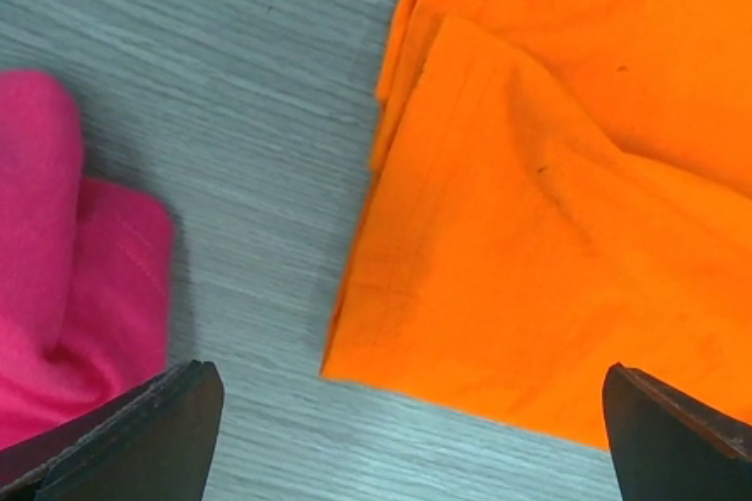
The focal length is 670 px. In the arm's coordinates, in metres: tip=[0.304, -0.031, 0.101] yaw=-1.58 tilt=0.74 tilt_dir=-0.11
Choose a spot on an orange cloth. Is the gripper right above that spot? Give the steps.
Orange cloth: pixel (672, 140)
Where the gripper would land: (393, 323)
Error right in the picture ≈ 0.092 m
Error up in the picture ≈ 0.060 m
Picture right, in the arm's axes = (cos(yaw), sin(yaw)) = (cos(-1.58), sin(-1.58)) = (-0.009, -1.000)
Picture up, in the arm's axes = (-sin(yaw), cos(yaw)) = (1.000, -0.009)
Move = error right * picture right + error up * picture up = 0.092 * (-0.009, -1.000) + 0.060 * (1.000, -0.009) = (0.059, -0.093) m
Target = tip + move = (0.304, -0.031) + (0.059, -0.093) = (0.363, -0.124) m
Distance to move = sqrt(0.059^2 + (-0.093)^2) = 0.110 m
Lined up (within 0.02 m)? 0.110 >= 0.02, so no
